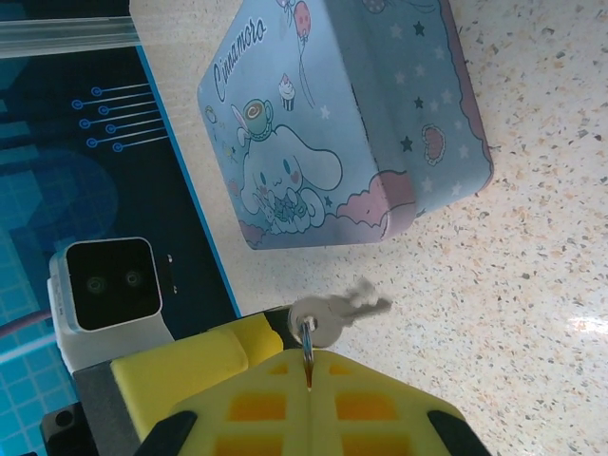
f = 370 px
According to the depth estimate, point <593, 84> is 13.8 centimeters from the camera.
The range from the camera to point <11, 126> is 62.3 centimeters.
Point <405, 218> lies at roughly 14.9 centimeters from the camera.
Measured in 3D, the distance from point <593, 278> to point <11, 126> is 80.0 centimeters.
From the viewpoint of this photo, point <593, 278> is 16.0 centimeters away.
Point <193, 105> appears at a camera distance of 53.2 centimeters.
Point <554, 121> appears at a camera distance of 15.3 centimeters.
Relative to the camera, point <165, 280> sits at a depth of 20.1 centimeters.
